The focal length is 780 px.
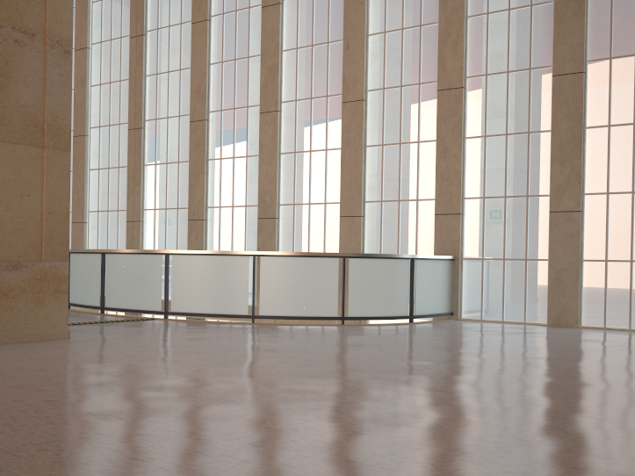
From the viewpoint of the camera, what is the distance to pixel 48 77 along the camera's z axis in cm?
1437

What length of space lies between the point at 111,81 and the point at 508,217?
17431mm

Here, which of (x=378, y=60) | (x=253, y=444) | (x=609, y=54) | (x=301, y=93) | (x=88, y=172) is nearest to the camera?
(x=253, y=444)

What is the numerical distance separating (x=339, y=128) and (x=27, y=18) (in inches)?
462

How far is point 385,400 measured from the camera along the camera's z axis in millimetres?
8613

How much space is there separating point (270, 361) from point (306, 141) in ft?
46.0

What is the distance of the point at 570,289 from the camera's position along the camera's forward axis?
19.6 m

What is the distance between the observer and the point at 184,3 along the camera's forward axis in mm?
28498

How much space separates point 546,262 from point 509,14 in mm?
6720

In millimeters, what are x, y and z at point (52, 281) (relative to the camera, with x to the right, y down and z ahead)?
(-4900, 807, 14377)

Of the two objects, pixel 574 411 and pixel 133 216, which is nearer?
pixel 574 411

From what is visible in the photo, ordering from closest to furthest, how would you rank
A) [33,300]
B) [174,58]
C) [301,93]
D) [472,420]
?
[472,420] → [33,300] → [301,93] → [174,58]

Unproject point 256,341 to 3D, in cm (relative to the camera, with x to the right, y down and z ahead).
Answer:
(-118, 198, 1481)

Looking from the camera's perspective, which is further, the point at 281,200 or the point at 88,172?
the point at 88,172

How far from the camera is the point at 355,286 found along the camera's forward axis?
19002 millimetres

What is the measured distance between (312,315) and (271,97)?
9.58 meters

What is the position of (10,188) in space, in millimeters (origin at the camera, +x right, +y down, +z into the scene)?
(-5393, -869, 13760)

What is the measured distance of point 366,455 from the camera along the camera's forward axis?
615 centimetres

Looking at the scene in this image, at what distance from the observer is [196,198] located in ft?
90.6

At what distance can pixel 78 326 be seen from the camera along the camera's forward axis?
56.9 feet

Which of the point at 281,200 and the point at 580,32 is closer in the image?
the point at 580,32

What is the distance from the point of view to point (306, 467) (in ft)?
18.8

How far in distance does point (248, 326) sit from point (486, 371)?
814 centimetres
